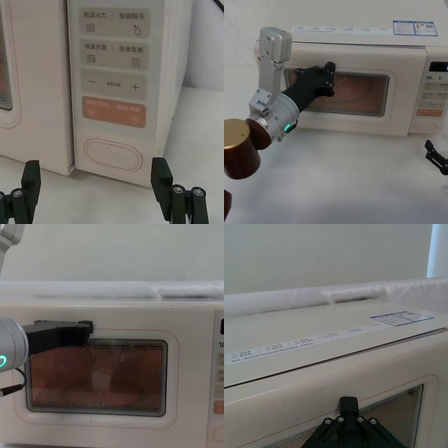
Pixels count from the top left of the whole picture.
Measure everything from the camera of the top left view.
**What's the overall length of the wide cream pill-shaped button seen at (113, 155)? [millimeters] A rough figure will do. Format: JSON**
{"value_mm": 56}

**Measure how far the orange rectangular key seen at (115, 112) and the control panel seen at (115, 44) are from each other. [millimeters] A rough figure will do. Format: JSON**
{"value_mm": 61}

